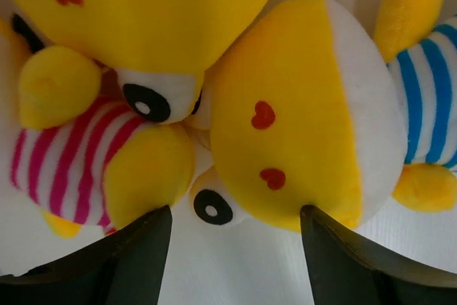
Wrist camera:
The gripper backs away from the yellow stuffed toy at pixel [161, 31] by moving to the right.
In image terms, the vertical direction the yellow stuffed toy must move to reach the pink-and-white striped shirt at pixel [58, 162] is down.
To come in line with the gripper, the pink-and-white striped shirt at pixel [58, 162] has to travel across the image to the right.
